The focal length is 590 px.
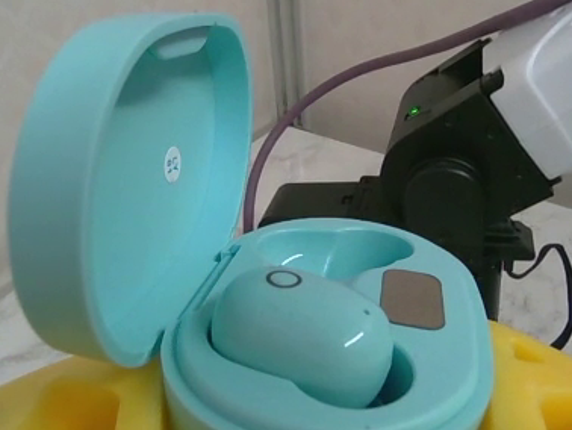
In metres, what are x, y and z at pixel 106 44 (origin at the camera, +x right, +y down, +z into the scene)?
(-0.019, -0.019, 0.064)

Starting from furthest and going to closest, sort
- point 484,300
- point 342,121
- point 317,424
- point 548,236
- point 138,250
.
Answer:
1. point 342,121
2. point 548,236
3. point 484,300
4. point 138,250
5. point 317,424

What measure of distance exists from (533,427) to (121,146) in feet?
0.198

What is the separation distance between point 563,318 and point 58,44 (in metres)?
0.553

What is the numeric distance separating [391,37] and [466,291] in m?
0.736

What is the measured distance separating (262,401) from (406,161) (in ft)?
0.649

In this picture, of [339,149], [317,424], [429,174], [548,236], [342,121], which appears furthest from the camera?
[342,121]

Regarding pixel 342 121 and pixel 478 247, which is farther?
pixel 342 121

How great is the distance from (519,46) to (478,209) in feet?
0.225

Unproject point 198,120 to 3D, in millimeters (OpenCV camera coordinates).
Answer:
(-15, -16, 101)

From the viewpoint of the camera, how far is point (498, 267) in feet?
0.967

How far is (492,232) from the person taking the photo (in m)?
0.280

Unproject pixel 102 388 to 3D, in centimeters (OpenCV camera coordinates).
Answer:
(-2.2, 2.1, 7.3)

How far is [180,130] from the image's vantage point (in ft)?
0.313

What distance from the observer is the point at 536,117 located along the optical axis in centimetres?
22.3

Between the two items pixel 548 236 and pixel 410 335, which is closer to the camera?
pixel 410 335

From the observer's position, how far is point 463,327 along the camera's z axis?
7.6cm

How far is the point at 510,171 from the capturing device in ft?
0.782

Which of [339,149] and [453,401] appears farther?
[339,149]

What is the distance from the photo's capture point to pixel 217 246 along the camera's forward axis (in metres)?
0.102

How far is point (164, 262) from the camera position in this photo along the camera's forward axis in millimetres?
93

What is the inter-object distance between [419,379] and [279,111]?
0.877 metres

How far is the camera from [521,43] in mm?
231
